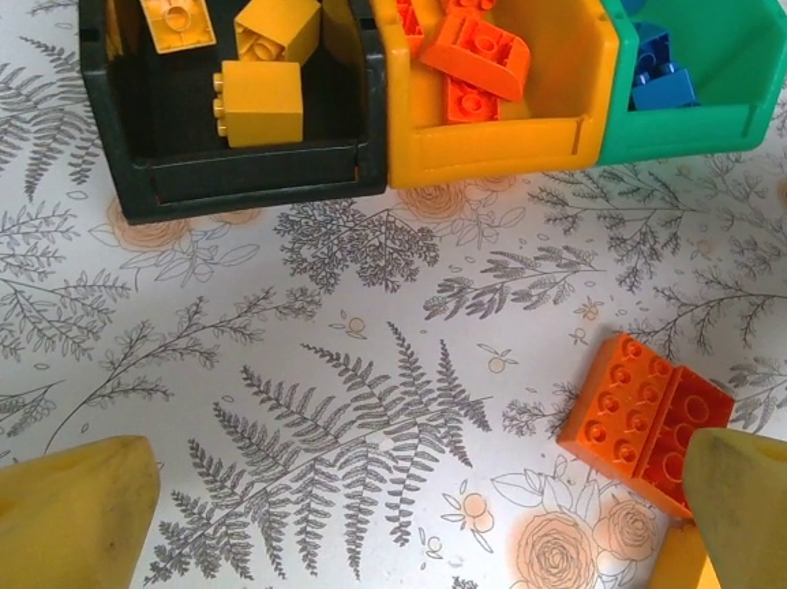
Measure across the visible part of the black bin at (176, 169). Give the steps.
Real size: about 11.9 cm
Opposite edges: (85, 79), (385, 72)
Apparent size = sqrt((385 - 85)^2 + (79 - 72)^2) = 300 px
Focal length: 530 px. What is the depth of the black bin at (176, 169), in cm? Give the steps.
Depth = focal length * real size / apparent size = 530 * 11.9 / 300 = 21.0 cm
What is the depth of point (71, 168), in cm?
26.4
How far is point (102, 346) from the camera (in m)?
0.236
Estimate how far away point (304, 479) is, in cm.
23.2
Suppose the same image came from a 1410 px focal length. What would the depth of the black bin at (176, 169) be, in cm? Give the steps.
Depth = focal length * real size / apparent size = 1410 * 11.9 / 300 = 55.9 cm
